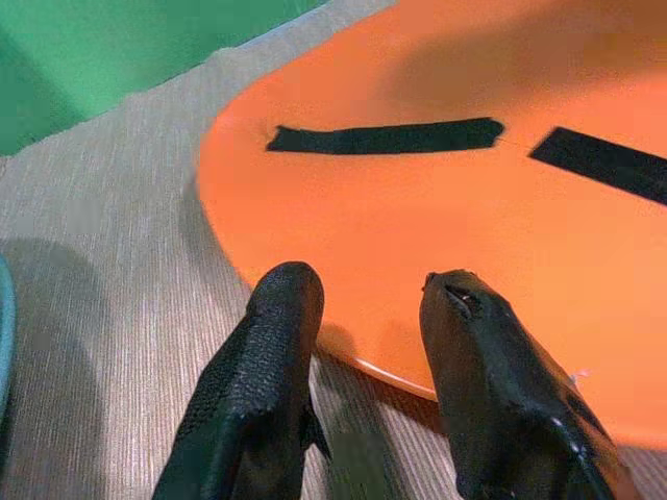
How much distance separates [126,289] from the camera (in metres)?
0.160

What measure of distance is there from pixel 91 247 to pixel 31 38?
15.4cm

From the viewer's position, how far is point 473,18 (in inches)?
8.01

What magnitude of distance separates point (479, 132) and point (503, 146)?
1.2 cm

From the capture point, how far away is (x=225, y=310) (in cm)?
13.7

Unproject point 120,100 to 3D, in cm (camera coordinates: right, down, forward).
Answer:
(-13.3, -9.4, 26.4)

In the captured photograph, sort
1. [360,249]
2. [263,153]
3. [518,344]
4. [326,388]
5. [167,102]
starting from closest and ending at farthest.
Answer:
[518,344] → [326,388] → [360,249] → [263,153] → [167,102]

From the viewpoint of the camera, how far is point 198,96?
0.235 metres

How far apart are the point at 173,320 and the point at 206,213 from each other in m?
0.039

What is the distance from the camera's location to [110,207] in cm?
19.7

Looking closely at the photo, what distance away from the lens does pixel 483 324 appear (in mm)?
71

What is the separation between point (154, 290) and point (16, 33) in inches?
7.92

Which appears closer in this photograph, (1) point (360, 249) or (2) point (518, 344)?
(2) point (518, 344)

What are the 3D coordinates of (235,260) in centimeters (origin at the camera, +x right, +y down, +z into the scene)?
(-3.2, 0.3, 13.7)

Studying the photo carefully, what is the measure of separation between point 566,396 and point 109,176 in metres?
0.220

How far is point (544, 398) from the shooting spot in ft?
0.195

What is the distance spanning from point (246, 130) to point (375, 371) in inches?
5.21

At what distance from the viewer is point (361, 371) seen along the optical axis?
0.374ft

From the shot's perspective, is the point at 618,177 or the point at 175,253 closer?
the point at 618,177

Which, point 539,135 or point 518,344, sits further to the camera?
point 539,135

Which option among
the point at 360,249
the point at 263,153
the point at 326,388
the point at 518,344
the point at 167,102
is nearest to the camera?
the point at 518,344

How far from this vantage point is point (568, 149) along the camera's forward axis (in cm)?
13.6

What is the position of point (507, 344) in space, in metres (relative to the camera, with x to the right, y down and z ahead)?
(0.027, 0.015, 0.067)
